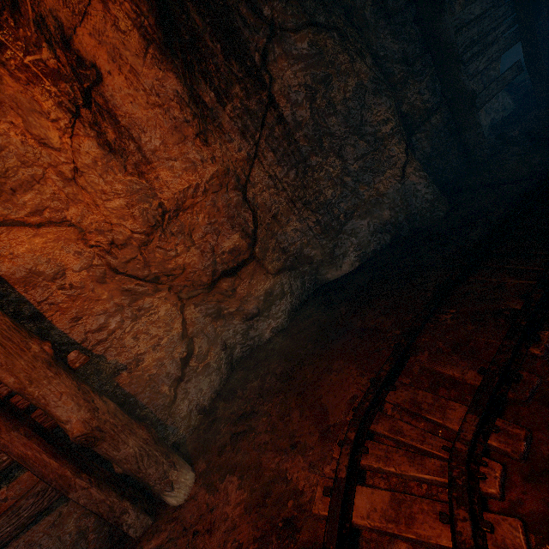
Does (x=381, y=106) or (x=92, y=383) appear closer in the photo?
(x=92, y=383)

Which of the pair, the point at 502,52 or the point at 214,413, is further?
the point at 502,52

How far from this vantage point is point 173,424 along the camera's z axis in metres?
3.44

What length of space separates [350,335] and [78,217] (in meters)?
3.20

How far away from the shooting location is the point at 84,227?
2818 millimetres

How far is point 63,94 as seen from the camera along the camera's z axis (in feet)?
7.64

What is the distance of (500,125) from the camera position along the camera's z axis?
20.1 feet

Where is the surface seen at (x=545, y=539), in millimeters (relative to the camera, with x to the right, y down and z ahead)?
(1318, 1285, 1333)

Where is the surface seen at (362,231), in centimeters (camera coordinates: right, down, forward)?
(145, -72, 454)

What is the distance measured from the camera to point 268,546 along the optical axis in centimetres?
202

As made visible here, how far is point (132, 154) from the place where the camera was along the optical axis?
2848 millimetres

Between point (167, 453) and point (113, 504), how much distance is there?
567 millimetres

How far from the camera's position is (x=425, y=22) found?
4.11 metres

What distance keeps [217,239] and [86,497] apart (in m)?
2.78

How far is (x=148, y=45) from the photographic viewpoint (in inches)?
103

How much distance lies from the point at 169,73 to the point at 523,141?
5890 mm

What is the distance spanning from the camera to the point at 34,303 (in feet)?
9.08

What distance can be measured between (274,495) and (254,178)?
348 centimetres

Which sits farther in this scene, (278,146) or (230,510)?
(278,146)

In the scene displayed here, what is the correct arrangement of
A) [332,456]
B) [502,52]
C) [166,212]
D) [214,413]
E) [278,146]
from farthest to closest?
1. [502,52]
2. [278,146]
3. [214,413]
4. [166,212]
5. [332,456]

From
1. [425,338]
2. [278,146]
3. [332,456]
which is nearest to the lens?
[332,456]

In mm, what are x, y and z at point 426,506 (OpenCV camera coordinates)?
(887, 1351, 1599)

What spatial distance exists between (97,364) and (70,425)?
97 centimetres
